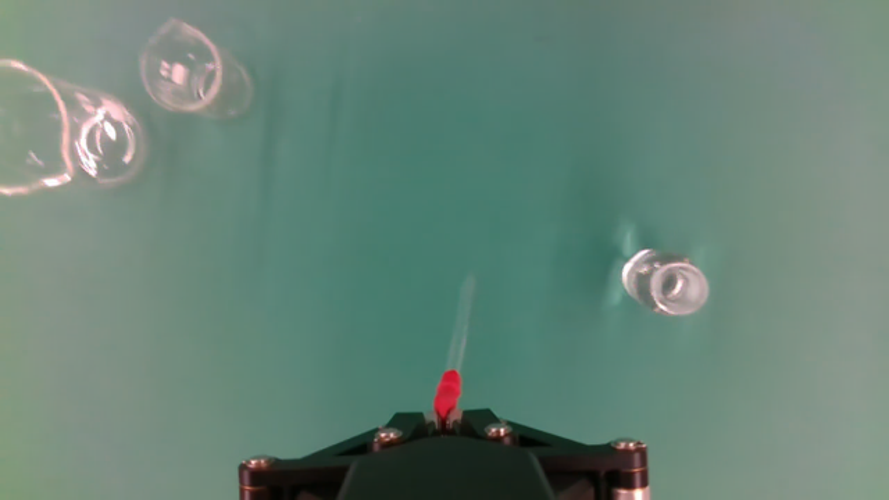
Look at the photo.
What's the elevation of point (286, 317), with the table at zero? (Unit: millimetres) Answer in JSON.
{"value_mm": 0}
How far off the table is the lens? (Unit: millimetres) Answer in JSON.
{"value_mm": 522}
